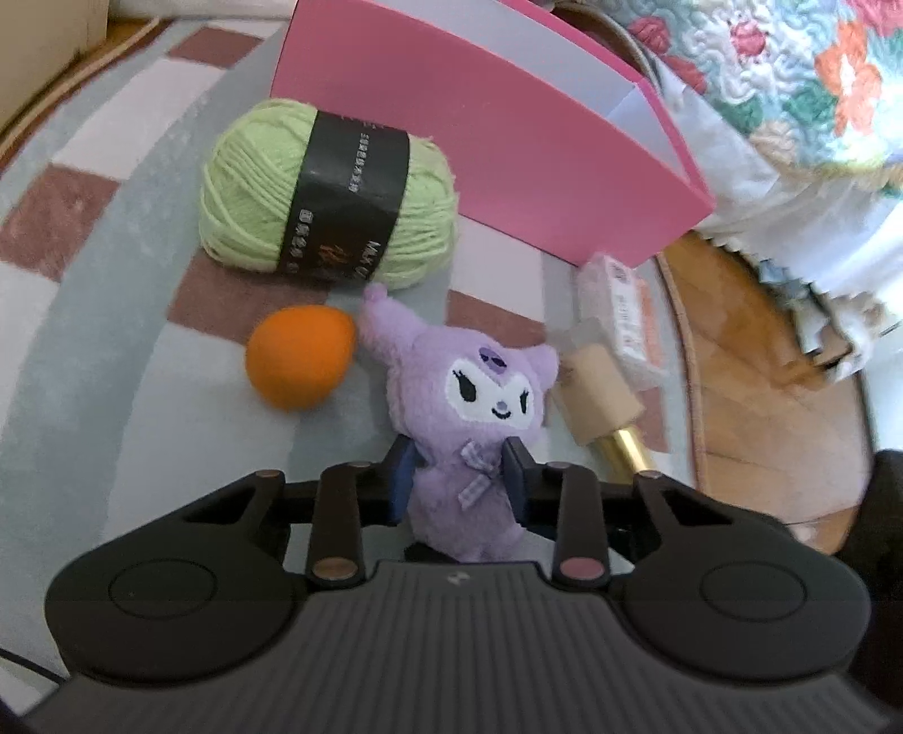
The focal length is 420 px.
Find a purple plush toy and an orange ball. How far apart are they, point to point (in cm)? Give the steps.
Purple plush toy: at (480, 407), depth ≈ 14.5 cm
Orange ball: at (302, 356), depth ≈ 14.8 cm
Offset in the image plane ≈ 6.7 cm
Depth offset = 14.8 − 14.5 = 0.3 cm
Straight-line distance = √(offset in the image plane² + depth offset²) = √(6.7² + 0.3²) = 6.7 cm
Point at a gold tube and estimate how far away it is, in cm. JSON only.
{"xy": [598, 407], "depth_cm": 22.1}
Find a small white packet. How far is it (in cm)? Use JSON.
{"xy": [626, 317], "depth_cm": 26.1}
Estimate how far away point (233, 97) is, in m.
0.219
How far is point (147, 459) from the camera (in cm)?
12.9
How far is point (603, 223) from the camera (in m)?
0.264
